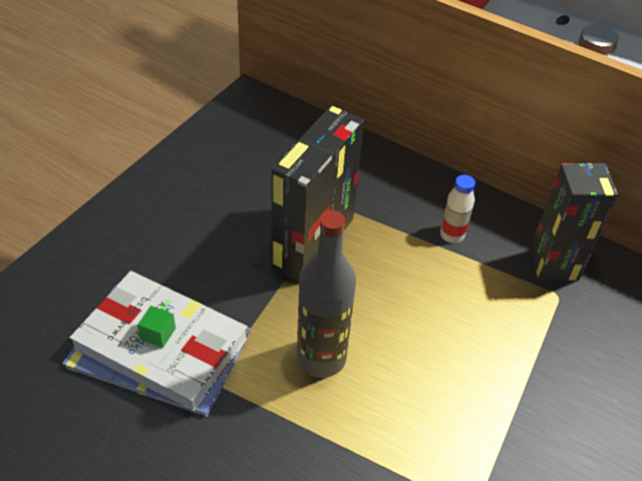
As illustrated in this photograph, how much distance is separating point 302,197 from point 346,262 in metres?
0.15

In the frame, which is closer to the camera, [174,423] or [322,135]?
[174,423]

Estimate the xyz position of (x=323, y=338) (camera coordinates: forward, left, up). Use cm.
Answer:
(112.0, -0.3, -13.5)

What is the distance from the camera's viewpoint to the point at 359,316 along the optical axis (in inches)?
50.14

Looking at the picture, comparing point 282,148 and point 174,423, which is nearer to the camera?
point 174,423

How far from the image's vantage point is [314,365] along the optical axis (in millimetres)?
1174

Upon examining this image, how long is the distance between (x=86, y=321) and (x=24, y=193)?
1520 mm

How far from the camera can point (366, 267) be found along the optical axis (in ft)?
4.40

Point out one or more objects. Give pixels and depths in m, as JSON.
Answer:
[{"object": "bottle", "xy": [458, 209], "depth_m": 1.325}, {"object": "cube", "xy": [156, 326], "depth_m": 1.149}, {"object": "box", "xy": [314, 187], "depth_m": 1.175}]

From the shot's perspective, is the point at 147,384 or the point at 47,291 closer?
the point at 147,384

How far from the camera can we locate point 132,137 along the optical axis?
2767 millimetres

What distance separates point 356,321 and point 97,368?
0.39 meters

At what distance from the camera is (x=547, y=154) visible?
4.503 ft

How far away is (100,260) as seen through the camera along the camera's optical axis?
4.349ft

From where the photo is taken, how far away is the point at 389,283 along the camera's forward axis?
4.332ft

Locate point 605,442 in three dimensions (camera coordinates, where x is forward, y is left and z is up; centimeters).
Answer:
(114.7, -40.1, -28.5)

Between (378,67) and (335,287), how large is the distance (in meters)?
0.56

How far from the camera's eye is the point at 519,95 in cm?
132.9
